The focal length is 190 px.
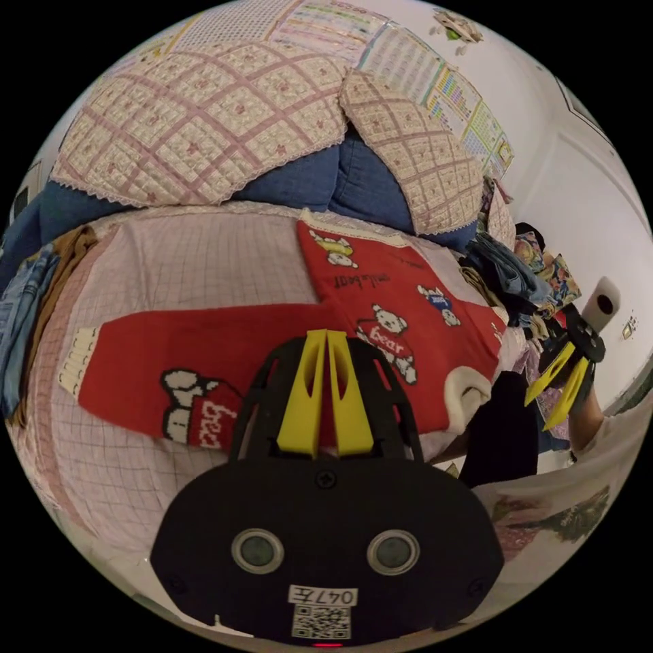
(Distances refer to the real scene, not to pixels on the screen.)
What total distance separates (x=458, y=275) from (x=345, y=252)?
62.5 cm

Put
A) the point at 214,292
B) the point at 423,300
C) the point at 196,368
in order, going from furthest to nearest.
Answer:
the point at 423,300 → the point at 214,292 → the point at 196,368

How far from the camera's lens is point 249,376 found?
0.603 ft

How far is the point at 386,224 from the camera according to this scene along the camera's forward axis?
0.751 m

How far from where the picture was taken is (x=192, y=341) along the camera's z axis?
0.179 m

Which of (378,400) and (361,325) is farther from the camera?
(361,325)

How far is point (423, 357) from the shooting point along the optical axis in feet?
0.992

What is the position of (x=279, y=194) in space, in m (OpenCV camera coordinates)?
(-0.153, -0.424, 0.495)

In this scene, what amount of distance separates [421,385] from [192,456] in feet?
0.982

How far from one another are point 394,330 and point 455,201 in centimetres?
97.6

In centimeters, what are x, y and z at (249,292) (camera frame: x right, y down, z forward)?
(-11.9, -5.8, 27.1)

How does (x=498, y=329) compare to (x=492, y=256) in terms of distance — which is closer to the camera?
(x=498, y=329)

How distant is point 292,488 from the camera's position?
44 millimetres

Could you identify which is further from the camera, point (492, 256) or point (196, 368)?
point (492, 256)

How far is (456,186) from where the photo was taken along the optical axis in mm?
698

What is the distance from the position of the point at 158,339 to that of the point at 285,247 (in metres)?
0.295

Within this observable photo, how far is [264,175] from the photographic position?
422mm

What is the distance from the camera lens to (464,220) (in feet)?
2.749

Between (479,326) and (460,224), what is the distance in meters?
0.772

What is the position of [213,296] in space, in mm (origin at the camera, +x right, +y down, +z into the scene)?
(-166, -50, 243)

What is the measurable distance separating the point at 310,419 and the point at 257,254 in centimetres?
34.2

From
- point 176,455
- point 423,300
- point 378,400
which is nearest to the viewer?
point 378,400

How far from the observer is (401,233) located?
76.5cm
